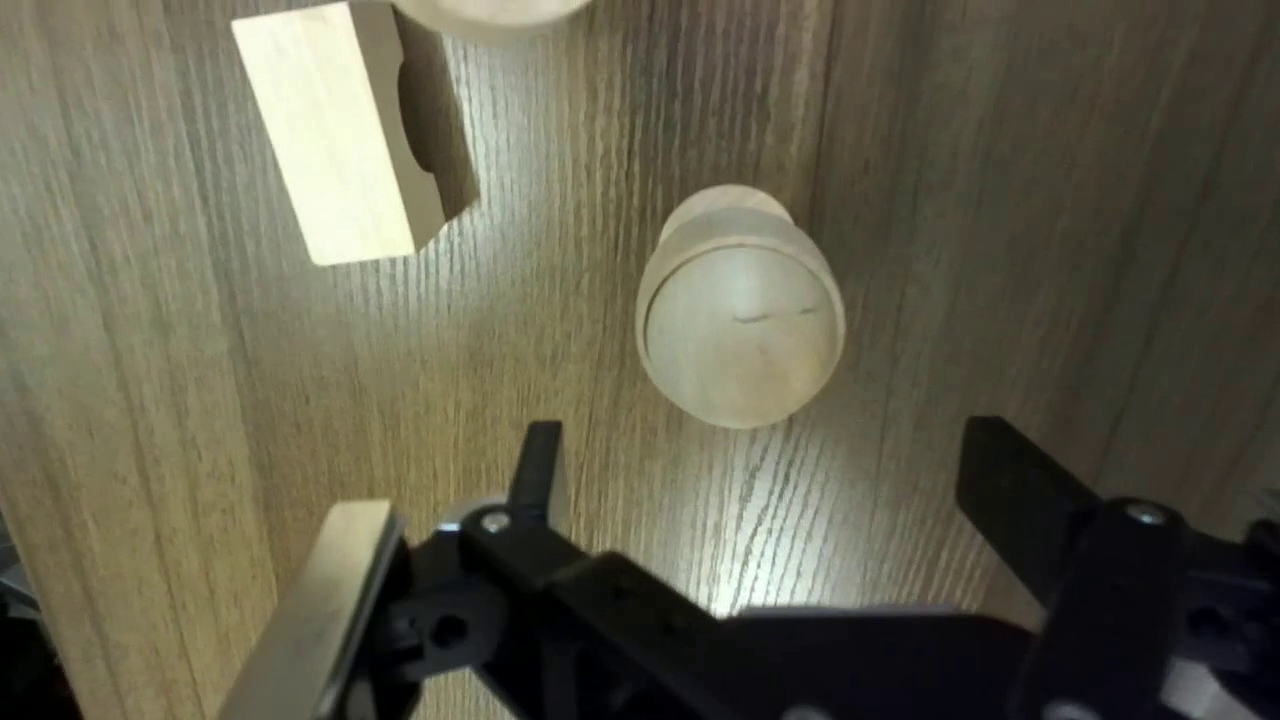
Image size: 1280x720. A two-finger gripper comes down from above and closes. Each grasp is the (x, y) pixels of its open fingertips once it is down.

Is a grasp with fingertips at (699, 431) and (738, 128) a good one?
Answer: Yes

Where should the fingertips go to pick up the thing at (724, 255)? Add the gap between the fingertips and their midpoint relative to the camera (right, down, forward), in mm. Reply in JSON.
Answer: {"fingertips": [[599, 310], [876, 281]], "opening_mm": 67, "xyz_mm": [23, -16, 179]}

